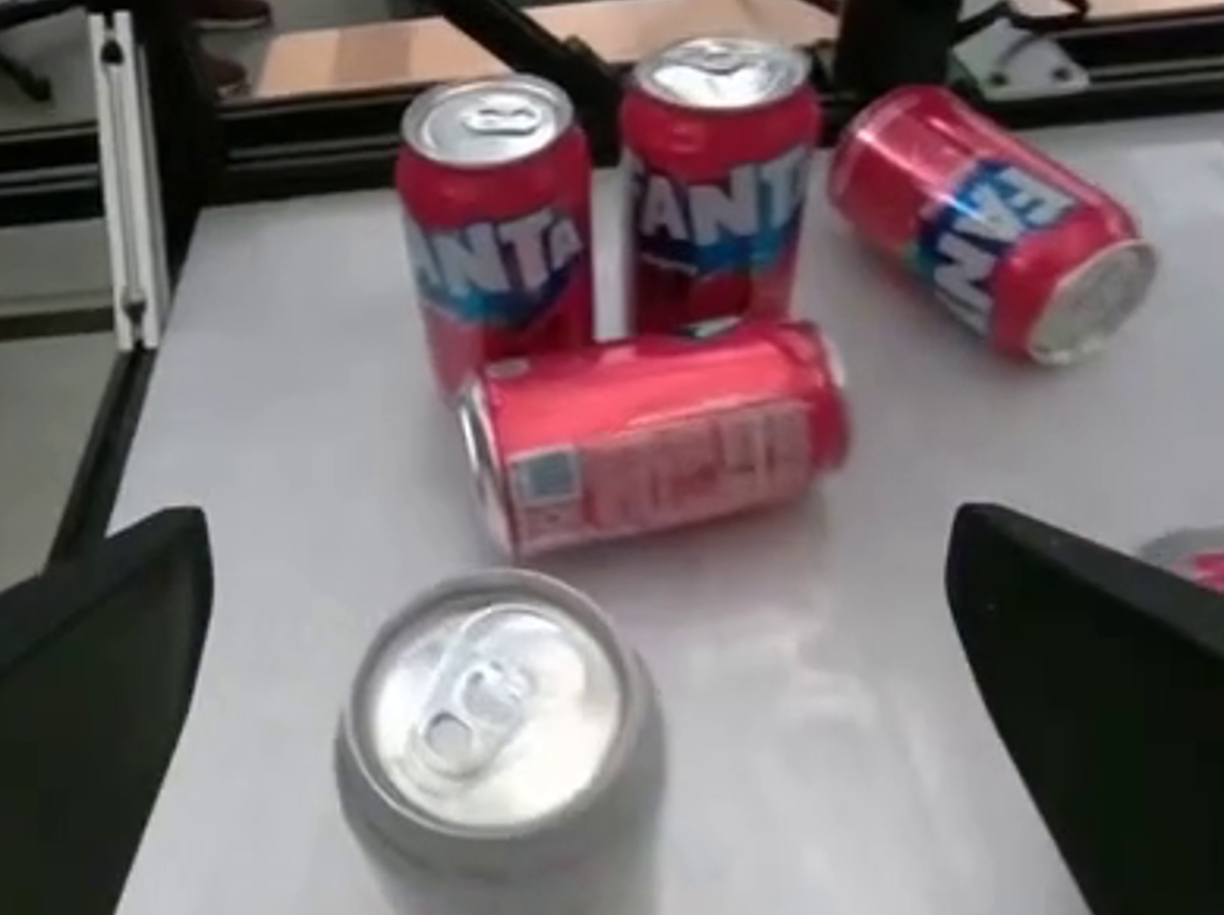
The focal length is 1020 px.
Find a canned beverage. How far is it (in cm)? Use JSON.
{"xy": [718, 99], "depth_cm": 32.3}
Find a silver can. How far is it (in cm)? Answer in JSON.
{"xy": [501, 740], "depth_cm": 18.2}
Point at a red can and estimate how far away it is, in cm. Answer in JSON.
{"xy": [1011, 237], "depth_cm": 36.1}
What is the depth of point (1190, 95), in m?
0.491
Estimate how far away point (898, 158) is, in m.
0.402
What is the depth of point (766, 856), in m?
0.278
